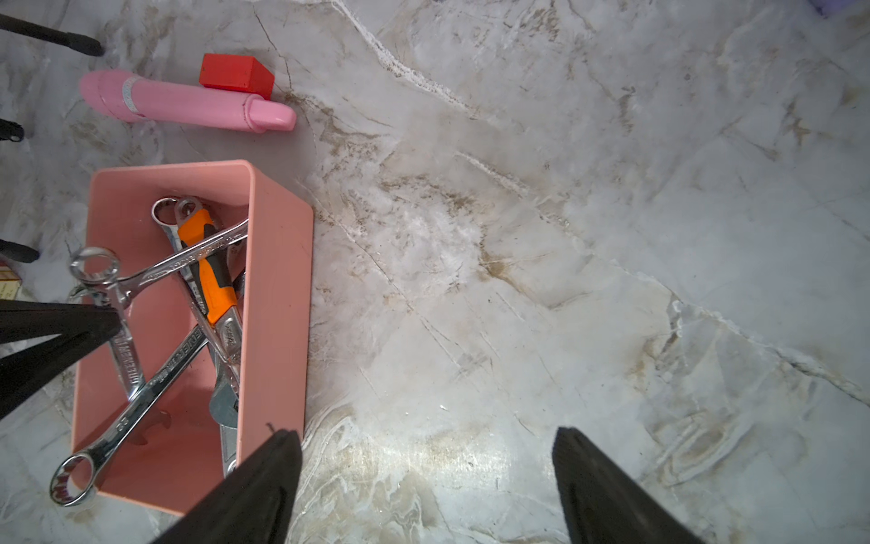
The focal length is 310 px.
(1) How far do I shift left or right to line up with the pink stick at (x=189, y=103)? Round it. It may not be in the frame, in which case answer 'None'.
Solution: 9 inches left
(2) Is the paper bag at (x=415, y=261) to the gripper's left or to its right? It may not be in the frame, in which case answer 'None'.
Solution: None
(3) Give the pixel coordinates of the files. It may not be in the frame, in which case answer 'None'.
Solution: None
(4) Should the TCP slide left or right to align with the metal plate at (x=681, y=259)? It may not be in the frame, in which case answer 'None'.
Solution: None
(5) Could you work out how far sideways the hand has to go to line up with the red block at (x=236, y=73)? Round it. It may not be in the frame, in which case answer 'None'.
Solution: 7 inches left
